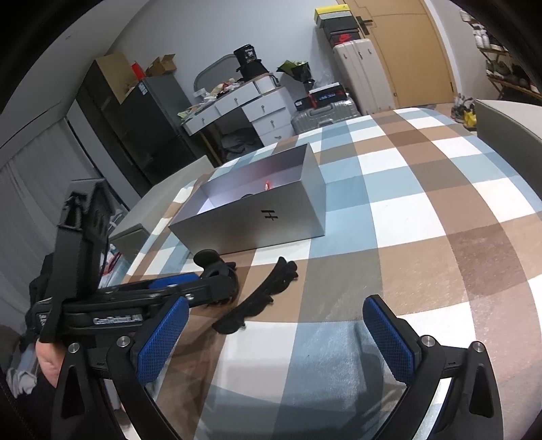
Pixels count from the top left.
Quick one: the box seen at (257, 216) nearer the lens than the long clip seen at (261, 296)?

No.

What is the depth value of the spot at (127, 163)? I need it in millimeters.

Around 2084 millimeters.

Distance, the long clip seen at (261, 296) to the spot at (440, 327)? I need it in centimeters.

Around 13.8 centimeters.

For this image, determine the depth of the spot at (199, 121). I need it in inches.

Around 62.8 inches.

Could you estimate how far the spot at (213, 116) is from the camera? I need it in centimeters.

Around 154.0 centimeters.

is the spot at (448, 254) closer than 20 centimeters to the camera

Yes.

